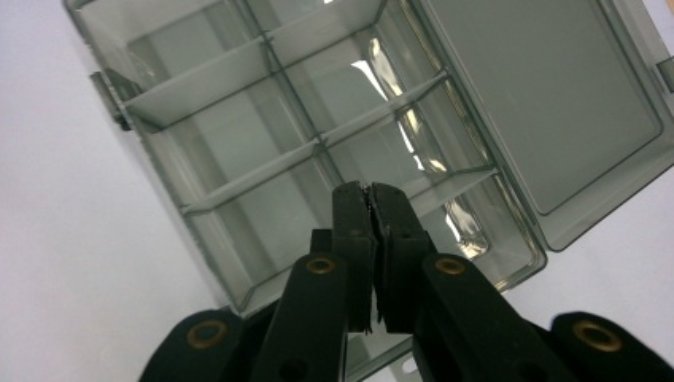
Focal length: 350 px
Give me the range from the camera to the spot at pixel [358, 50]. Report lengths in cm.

18.8 cm

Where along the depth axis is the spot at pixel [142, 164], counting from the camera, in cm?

17.6 cm

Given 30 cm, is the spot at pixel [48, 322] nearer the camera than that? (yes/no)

yes

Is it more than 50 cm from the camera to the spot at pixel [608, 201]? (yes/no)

no

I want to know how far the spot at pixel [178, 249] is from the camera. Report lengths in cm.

17.7 cm

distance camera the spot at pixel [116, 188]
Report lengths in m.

0.175 m

